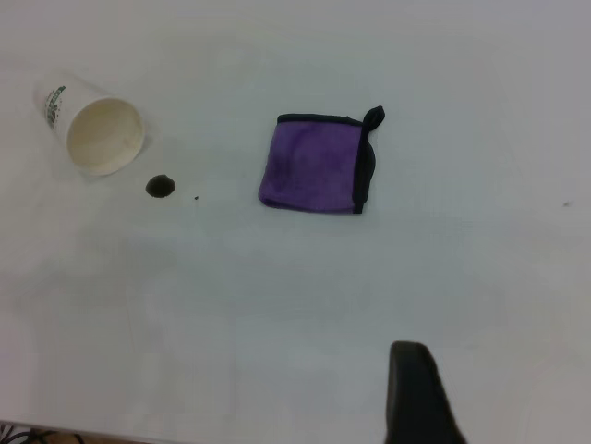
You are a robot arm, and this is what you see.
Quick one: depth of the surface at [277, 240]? approx. 21.9in
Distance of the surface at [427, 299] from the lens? approx. 20.1in
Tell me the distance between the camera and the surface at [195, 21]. approx. 29.3in
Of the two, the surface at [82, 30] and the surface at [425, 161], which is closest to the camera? the surface at [425, 161]
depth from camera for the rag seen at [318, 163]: approx. 23.4in
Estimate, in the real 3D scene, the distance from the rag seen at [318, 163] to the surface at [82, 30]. approx. 15.5in
